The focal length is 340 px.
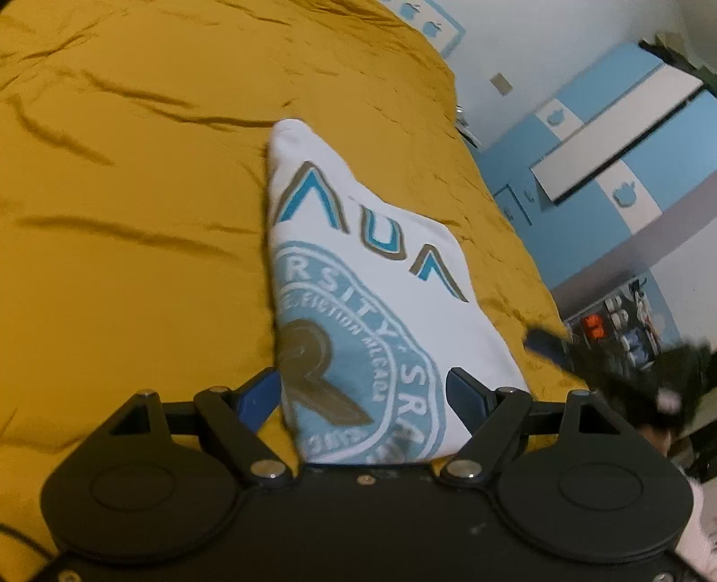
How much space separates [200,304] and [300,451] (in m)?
0.10

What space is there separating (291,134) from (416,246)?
16.5 cm

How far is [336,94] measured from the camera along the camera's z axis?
541 millimetres

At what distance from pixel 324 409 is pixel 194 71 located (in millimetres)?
405

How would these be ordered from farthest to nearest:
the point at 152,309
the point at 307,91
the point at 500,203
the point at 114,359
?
the point at 500,203 → the point at 307,91 → the point at 152,309 → the point at 114,359

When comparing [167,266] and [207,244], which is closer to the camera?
[167,266]

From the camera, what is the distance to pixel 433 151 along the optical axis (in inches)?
28.51

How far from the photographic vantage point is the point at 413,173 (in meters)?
0.54

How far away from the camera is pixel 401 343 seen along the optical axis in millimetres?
213

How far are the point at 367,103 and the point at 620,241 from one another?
1421 millimetres

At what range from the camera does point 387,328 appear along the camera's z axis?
0.22m

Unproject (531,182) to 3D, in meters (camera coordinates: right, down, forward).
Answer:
(1.001, -0.670, 1.786)

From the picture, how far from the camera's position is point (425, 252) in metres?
0.33

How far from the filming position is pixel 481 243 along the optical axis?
0.57 metres

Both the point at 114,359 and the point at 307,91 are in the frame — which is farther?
the point at 307,91

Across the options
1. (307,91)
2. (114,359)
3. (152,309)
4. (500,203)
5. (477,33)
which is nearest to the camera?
(114,359)

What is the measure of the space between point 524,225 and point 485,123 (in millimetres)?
808

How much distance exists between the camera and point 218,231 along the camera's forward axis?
0.743 feet

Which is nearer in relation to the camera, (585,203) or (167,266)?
(167,266)

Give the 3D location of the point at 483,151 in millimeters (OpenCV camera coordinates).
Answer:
(836, -1013, 2151)

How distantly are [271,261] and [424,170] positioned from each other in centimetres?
44.5

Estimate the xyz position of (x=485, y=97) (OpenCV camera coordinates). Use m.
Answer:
(0.772, -1.267, 1.805)

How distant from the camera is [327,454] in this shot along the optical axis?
16.0cm
